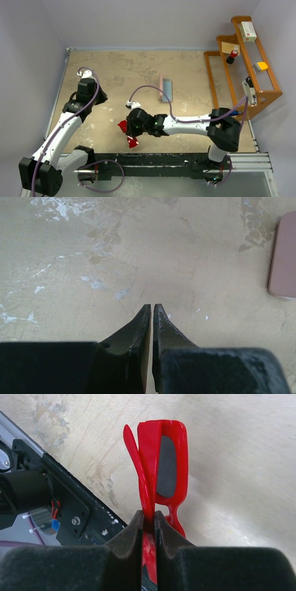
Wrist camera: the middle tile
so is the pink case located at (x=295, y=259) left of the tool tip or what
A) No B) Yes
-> A
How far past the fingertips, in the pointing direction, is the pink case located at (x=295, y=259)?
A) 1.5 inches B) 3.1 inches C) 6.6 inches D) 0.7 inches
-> C
